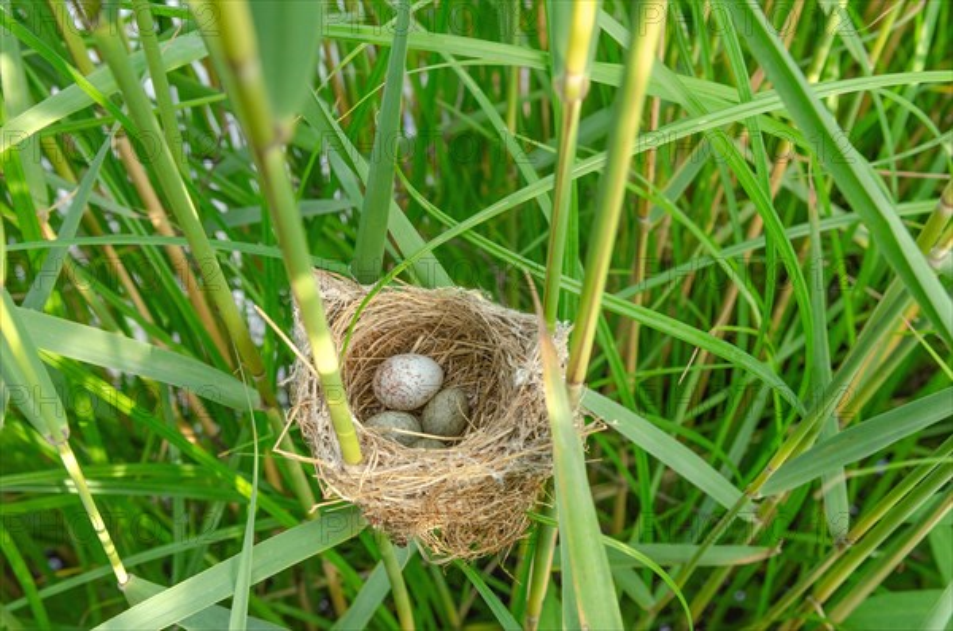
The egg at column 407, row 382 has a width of 0.018 m.
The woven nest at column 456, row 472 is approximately 0.084 m in width.
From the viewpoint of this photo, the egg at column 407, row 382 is 0.475 m away.
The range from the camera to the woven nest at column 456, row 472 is 0.389 m.
